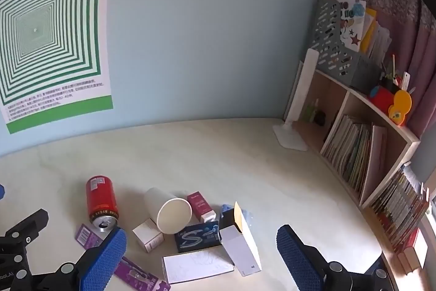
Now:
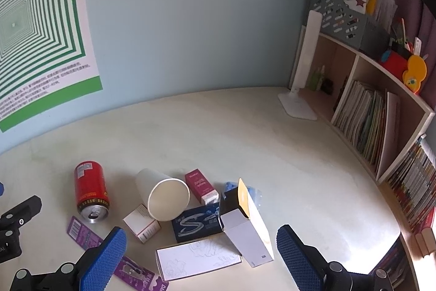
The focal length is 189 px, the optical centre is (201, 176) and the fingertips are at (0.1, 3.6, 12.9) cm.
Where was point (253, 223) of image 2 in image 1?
[245, 238]
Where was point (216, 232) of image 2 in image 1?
[213, 245]
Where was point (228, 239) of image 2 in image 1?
[224, 250]
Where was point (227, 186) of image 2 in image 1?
[223, 208]
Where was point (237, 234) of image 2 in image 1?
[232, 246]
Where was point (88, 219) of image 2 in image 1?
[98, 227]
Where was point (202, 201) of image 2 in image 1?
[201, 219]
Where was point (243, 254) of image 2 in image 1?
[235, 264]
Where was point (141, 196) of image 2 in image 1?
[149, 211]
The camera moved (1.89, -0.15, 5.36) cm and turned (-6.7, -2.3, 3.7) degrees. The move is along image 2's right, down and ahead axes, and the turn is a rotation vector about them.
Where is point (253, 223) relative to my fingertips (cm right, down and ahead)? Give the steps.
Match in image 1: (245, 238)
Lens distortion: too large to triangulate
Depth by eye ~ 20.7 cm
Right of the camera ~ 6.0 cm
Down from the camera ~ 5.4 cm
Offset = (right, down, depth) - fingertips = (6.0, 5.4, 20.7) - (0.1, 3.6, 12.9) = (5.9, 1.8, 7.8) cm
Between the fingers? no
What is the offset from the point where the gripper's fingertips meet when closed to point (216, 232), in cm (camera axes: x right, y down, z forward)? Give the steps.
Match in image 1: (213, 245)
Lens distortion: too large to triangulate
Depth by eye ~ 28.4 cm
Right of the camera ~ 2.4 cm
Down from the camera ~ 8.7 cm
Offset = (right, down, depth) - fingertips = (2.4, 8.7, 28.4) - (0.1, 3.6, 12.9) = (2.3, 5.1, 15.5) cm
Between the fingers? no
